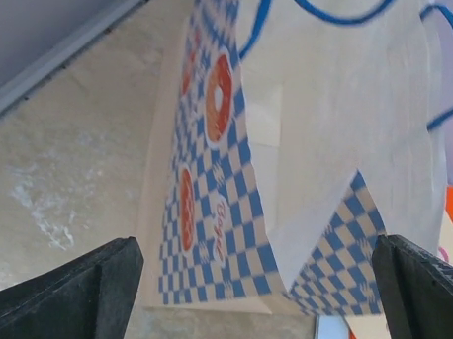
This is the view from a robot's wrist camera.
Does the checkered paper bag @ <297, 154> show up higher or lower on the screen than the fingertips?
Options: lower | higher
higher
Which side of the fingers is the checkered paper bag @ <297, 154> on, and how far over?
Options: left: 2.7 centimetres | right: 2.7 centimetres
right: 2.7 centimetres
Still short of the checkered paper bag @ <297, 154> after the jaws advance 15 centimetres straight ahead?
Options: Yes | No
Yes
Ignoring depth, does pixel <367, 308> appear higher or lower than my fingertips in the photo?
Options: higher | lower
lower
